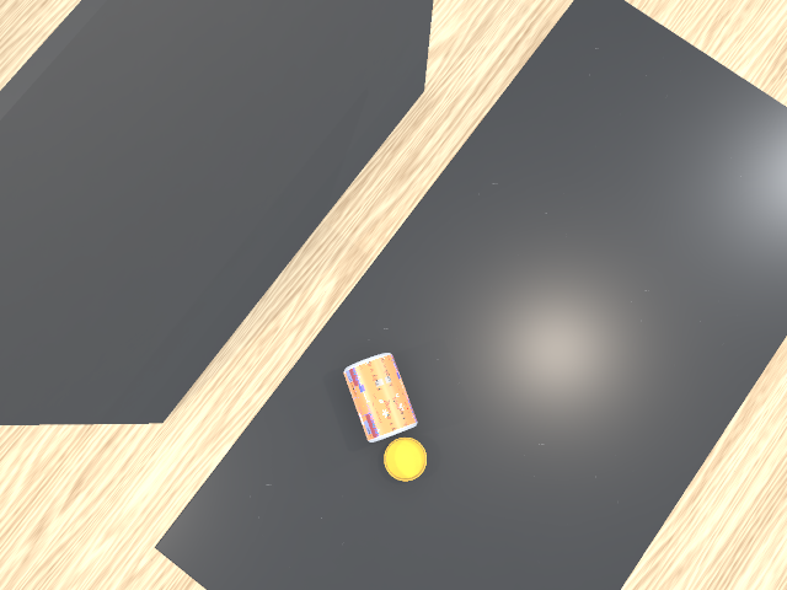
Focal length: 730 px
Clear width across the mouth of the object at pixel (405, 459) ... 2 inches
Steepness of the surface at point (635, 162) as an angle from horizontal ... 0 deg
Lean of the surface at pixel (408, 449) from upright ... 90 deg
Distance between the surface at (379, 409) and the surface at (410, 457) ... 4 inches
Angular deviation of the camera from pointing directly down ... 10 deg
